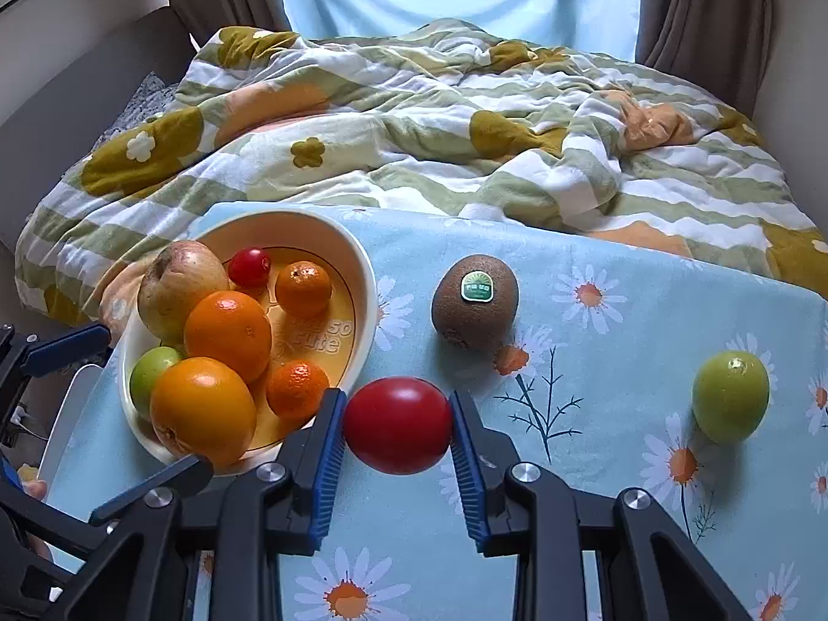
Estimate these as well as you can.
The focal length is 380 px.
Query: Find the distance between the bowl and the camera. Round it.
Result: 0.24 metres
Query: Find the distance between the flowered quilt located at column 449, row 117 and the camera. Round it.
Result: 0.62 metres
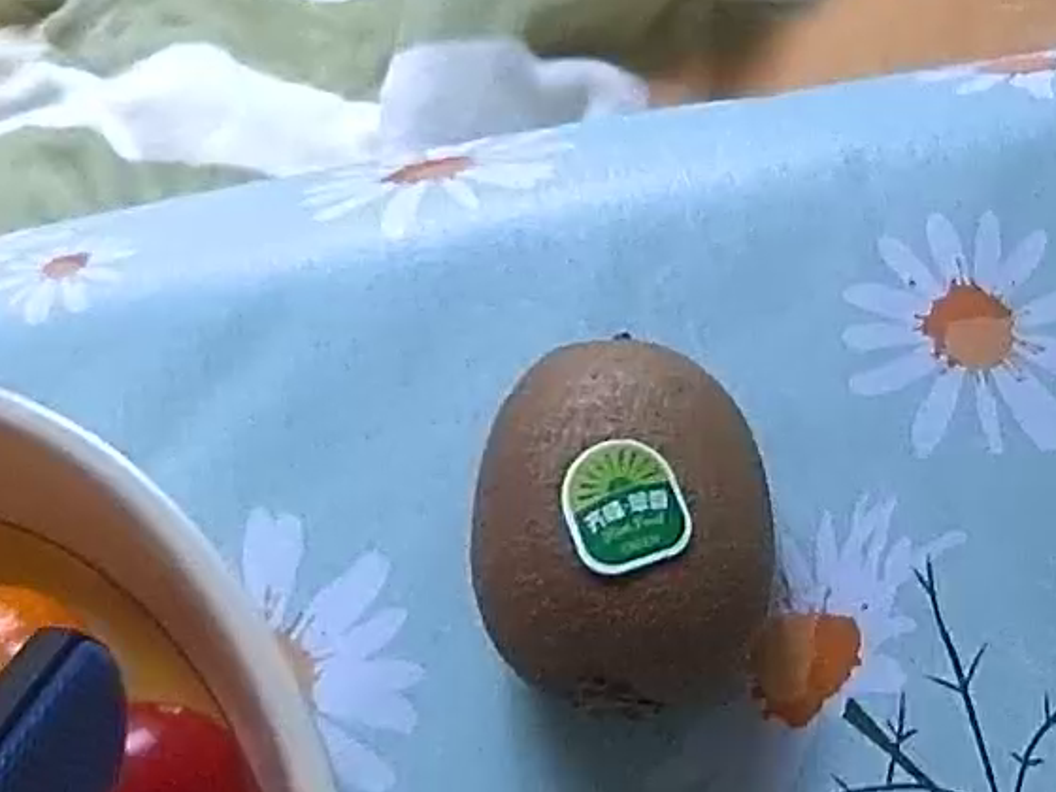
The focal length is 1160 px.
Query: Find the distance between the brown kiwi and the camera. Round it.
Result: 0.17 metres
